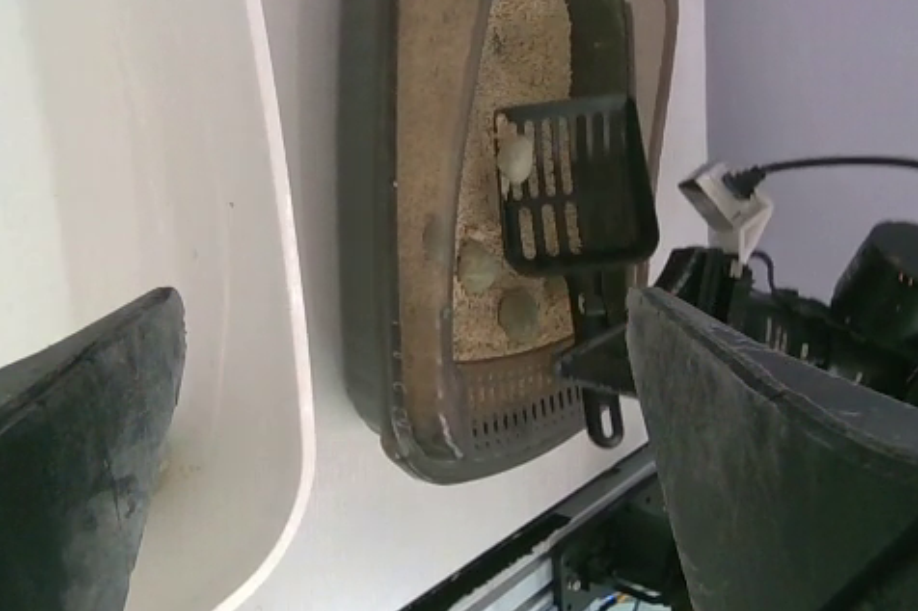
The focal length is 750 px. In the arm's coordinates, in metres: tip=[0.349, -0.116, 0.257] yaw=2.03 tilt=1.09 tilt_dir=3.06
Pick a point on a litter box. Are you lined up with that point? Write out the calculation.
Litter box: at (454, 421)
Spot straight below the gripper: (13, 252)
Error right in the picture ≈ 0.198 m
Error up in the picture ≈ -0.100 m
Picture right, in the arm's axes = (cos(yaw), sin(yaw)) = (cos(2.03), sin(2.03)) = (-0.443, 0.896)
Picture up, in the arm's axes = (-sin(yaw), cos(yaw)) = (-0.896, -0.443)
Move = error right * picture right + error up * picture up = 0.198 * (-0.443, 0.896) + (-0.100) * (-0.896, -0.443) = (0.002, 0.222) m
Target = tip + move = (0.349, -0.116) + (0.002, 0.222) = (0.351, 0.106) m
Distance to move = sqrt(0.002^2 + 0.222^2) = 0.222 m
Lined up (within 0.02 m)? 0.222 >= 0.02, so no
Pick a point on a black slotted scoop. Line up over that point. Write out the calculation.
Black slotted scoop: at (583, 214)
Spot straight below the gripper: (13, 252)
Error right in the picture ≈ 0.345 m
Error up in the picture ≈ 0.009 m
Picture right, in the arm's axes = (cos(yaw), sin(yaw)) = (cos(2.03), sin(2.03)) = (-0.443, 0.896)
Picture up, in the arm's axes = (-sin(yaw), cos(yaw)) = (-0.896, -0.443)
Move = error right * picture right + error up * picture up = 0.345 * (-0.443, 0.896) + 0.009 * (-0.896, -0.443) = (-0.161, 0.305) m
Target = tip + move = (0.349, -0.116) + (-0.161, 0.305) = (0.188, 0.189) m
Distance to move = sqrt((-0.161)^2 + 0.305^2) = 0.345 m
Lined up already (within 0.02 m)? 0.345 >= 0.02, so no
